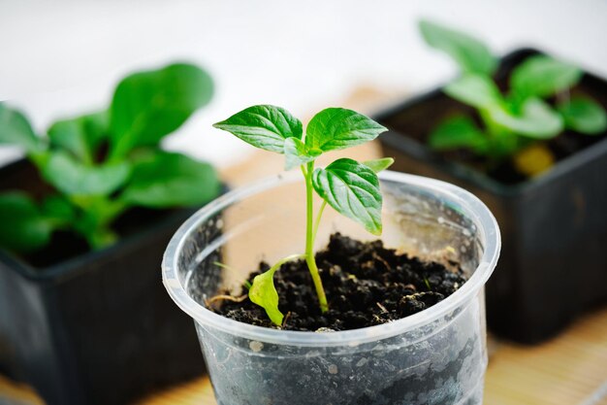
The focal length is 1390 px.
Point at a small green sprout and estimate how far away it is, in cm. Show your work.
Position in the image: (326, 181)
Edge pixels: (318, 113), (320, 309)
Size in pixels = sqrt((320 - 318)^2 + (309 - 113)^2) = 196 px
Real size: about 4.9 cm
Depth = focal length * real size / size in pixels = 1390 * 4.9 / 196 = 34.8 cm
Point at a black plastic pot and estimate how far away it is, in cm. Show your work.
Position in the image: (525, 218)
Edge pixels: (434, 92), (589, 305)
Size in pixels = sqrt((589 - 434)^2 + (305 - 92)^2) = 263 px
Real size: about 9.5 cm
Depth = focal length * real size / size in pixels = 1390 * 9.5 / 263 = 50.2 cm
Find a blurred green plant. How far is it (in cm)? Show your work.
Position in the image: (512, 106)
Edge pixels: (425, 40), (605, 127)
Size in pixels = sqrt((605 - 425)^2 + (127 - 40)^2) = 200 px
Real size: about 7.7 cm
Depth = focal length * real size / size in pixels = 1390 * 7.7 / 200 = 53.5 cm
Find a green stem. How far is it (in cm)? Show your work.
Position in the image: (311, 237)
Edge pixels: (307, 163), (321, 311)
Size in pixels = sqrt((321 - 307)^2 + (311 - 163)^2) = 149 px
Real size: about 3.8 cm
Depth = focal length * real size / size in pixels = 1390 * 3.8 / 149 = 35.4 cm
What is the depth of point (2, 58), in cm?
66.3
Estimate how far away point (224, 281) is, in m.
0.388
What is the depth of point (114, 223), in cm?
52.5
